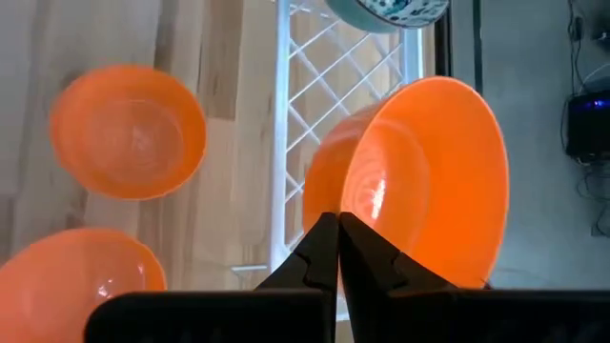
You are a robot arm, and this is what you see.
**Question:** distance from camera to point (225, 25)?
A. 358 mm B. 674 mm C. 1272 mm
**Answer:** A

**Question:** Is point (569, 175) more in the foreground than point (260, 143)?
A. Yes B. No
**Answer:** B

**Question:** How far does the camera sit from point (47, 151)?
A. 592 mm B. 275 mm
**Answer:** B

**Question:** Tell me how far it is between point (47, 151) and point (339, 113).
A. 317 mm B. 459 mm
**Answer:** A

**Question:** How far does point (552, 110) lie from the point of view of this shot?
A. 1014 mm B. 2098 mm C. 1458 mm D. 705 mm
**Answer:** B

